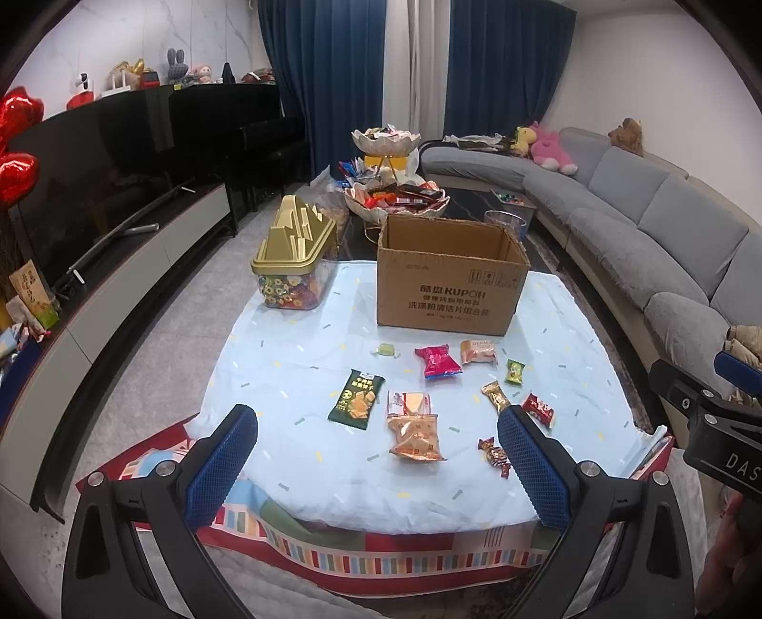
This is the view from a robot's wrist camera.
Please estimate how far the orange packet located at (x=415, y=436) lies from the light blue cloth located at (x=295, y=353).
246 millimetres.
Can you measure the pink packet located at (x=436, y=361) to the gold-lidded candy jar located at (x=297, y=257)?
289 millimetres.
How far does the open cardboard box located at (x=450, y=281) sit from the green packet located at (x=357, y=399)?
219 millimetres.
